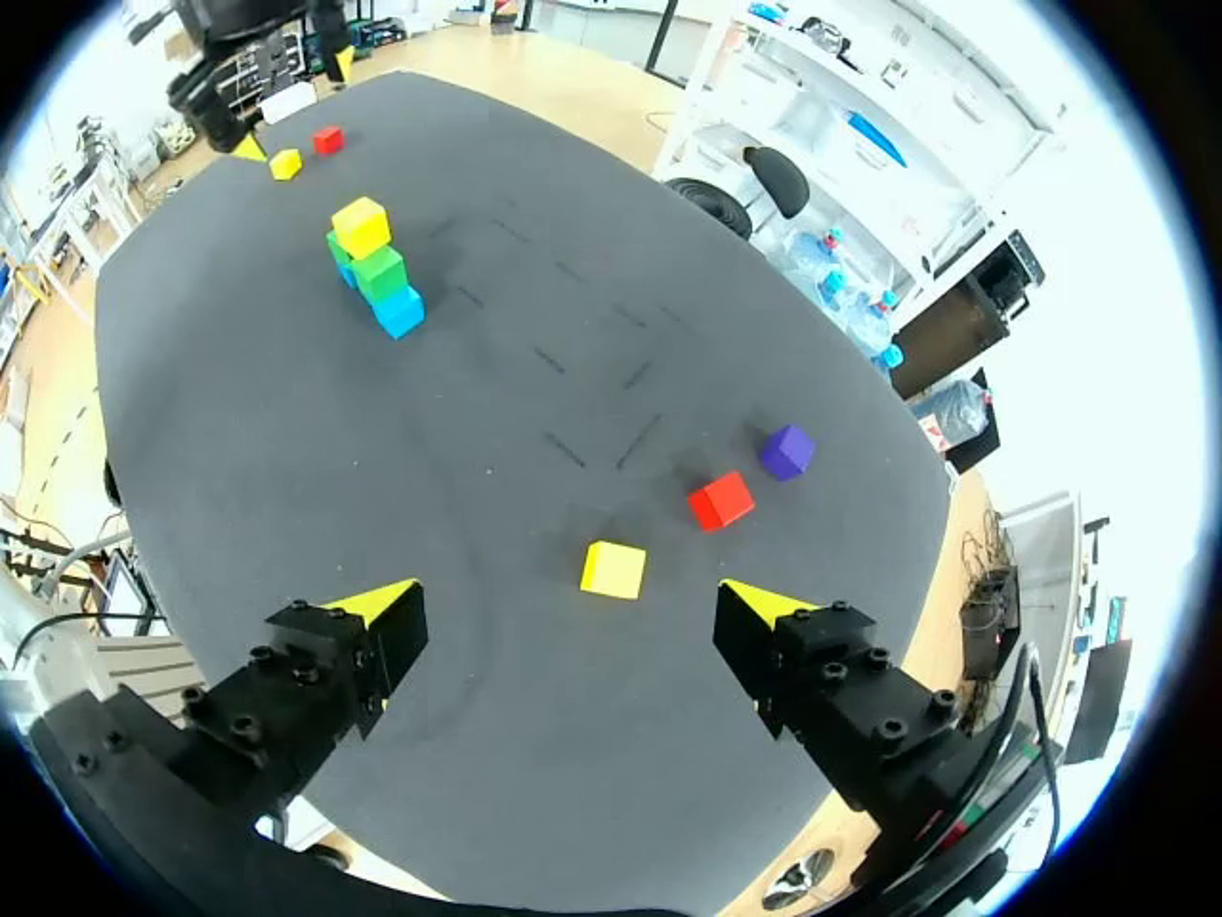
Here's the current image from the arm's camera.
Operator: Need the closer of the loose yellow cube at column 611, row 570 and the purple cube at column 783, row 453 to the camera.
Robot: The loose yellow cube
